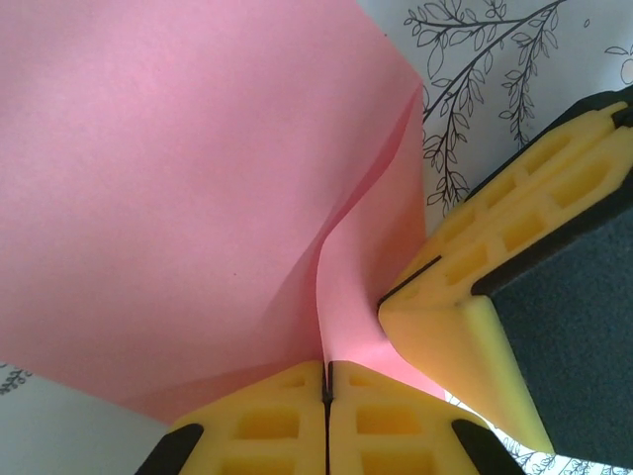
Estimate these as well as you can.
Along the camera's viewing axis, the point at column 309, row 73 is 3.4 in out.
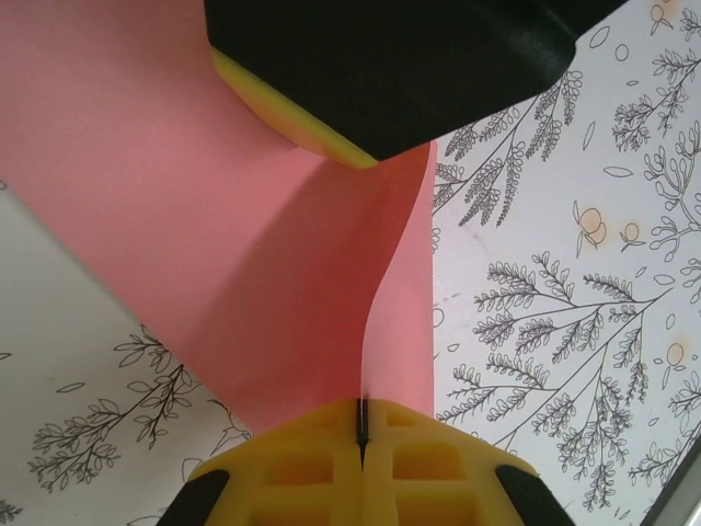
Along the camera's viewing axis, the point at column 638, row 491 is 6.5 in out.
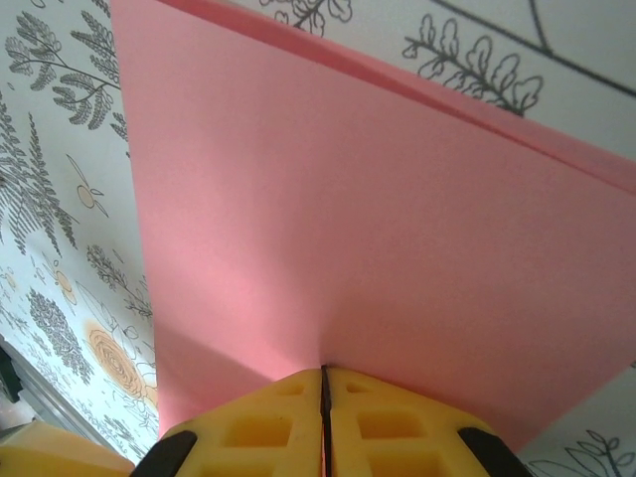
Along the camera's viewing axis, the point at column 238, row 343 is 4.2 in out.
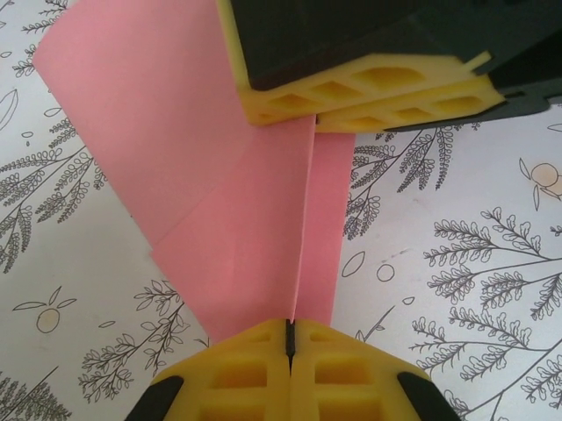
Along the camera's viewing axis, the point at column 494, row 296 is 4.5 in out.
